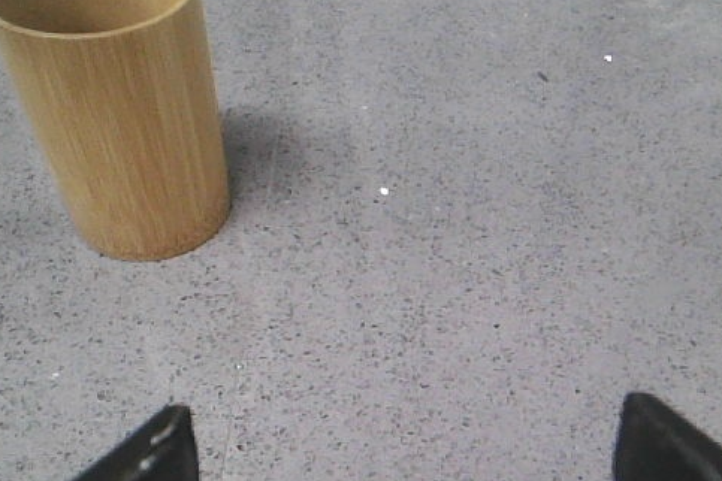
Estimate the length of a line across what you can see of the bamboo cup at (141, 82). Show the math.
Real span ~ 7.8 cm
Edge pixels: (33, 131), (210, 52)
Span in pixels = sqrt((210 - 33)**2 + (131 - 52)**2) = 194 px
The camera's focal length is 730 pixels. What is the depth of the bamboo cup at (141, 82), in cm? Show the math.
Depth = focal length * real span / span in pixels = 730 * 7.8 / 194 = 29.4 cm
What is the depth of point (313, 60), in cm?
48.1
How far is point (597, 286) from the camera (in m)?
0.373
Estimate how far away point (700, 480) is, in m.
0.087
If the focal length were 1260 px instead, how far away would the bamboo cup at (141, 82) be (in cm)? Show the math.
Depth = focal length * real span / span in pixels = 1260 * 7.8 / 194 = 50.7 cm
